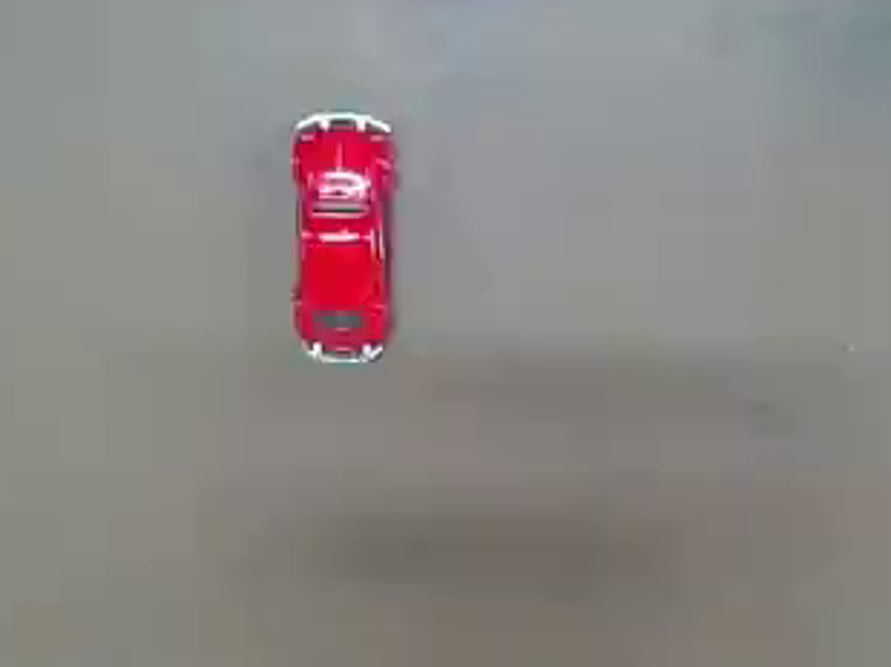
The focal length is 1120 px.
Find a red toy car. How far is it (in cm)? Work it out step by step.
Pixel: (343, 237)
Endpoints: (344, 113), (344, 363)
Size in the image = 363 - 113 = 250 px
Physical size ≈ 11.7 cm
Depth = focal length × physical size / size in the image = 1120 × 11.7 / 250 = 52.4 cm
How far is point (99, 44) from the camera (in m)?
0.52
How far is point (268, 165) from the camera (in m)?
0.53
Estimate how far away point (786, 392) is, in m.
0.56
